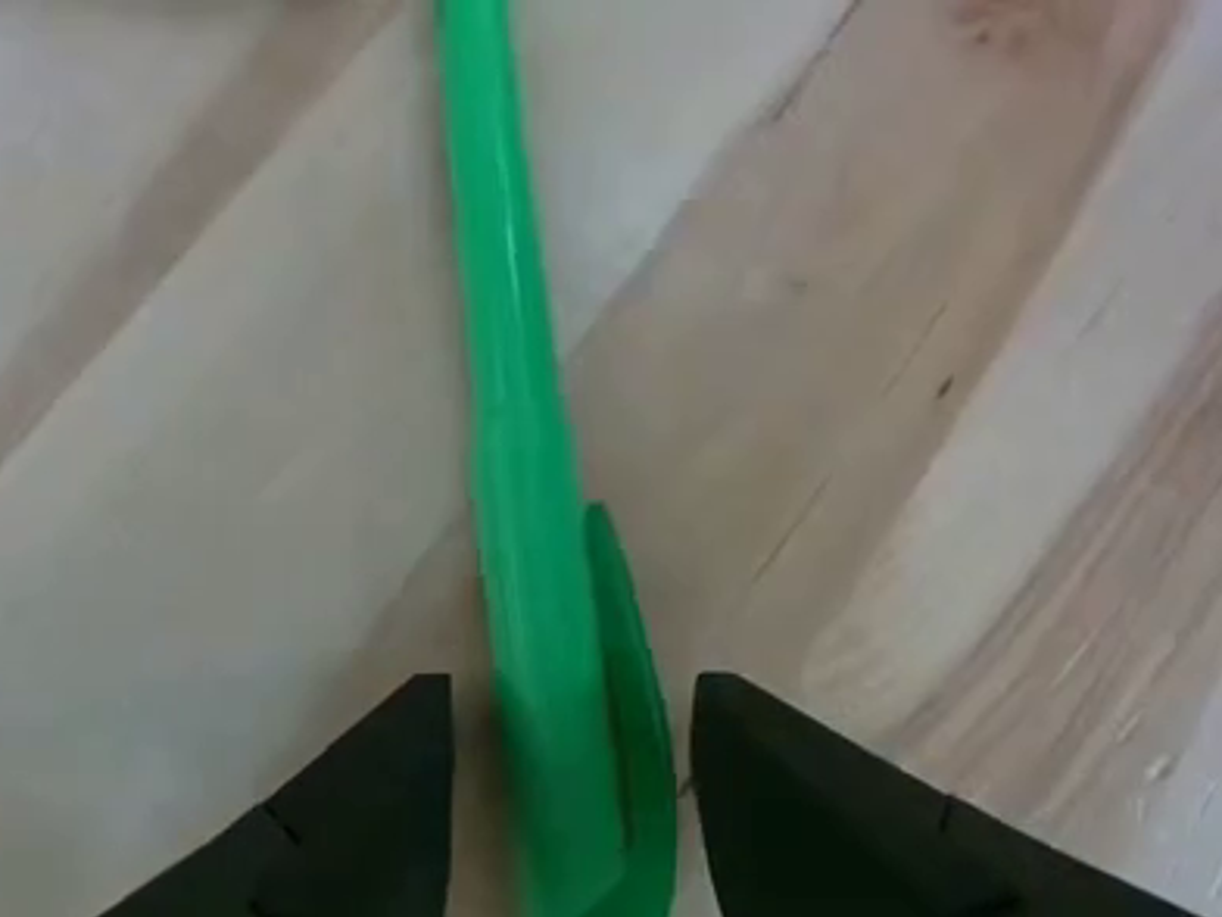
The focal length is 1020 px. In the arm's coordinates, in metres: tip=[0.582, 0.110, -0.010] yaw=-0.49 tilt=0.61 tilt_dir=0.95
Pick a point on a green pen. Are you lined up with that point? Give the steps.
Green pen: pixel (509, 534)
Going straight down, the gripper lands at: (594, 726)
Gap right in the image ≈ -0.010 m
Gap up in the image ≈ 0.019 m
Image right, in the arm's axes = (cos(yaw), sin(yaw)) = (cos(-0.49), sin(-0.49)) = (0.882, -0.471)
Image up, in the arm's axes = (-sin(yaw), cos(yaw)) = (0.471, 0.882)
Move = gap right · image right + gap up · image up = -0.010 · (0.882, -0.471) + 0.019 · (0.471, 0.882) = (0.000, 0.021) m
Target = tip + move = (0.582, 0.110) + (0.000, 0.021) = (0.582, 0.131) m
Distance to move = √(0.000² + 0.021²) = 0.021 m
Lined up (within 0.02 m)? 0.021 ≥ 0.02, so no
